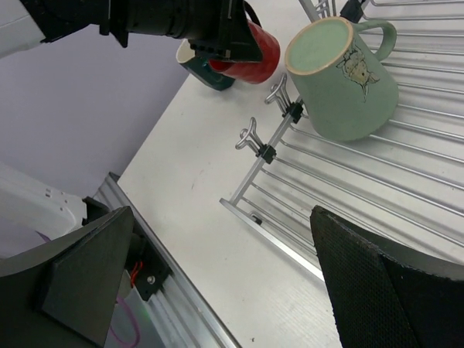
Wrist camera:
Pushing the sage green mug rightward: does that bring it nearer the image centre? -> no
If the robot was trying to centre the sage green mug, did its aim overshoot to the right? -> no
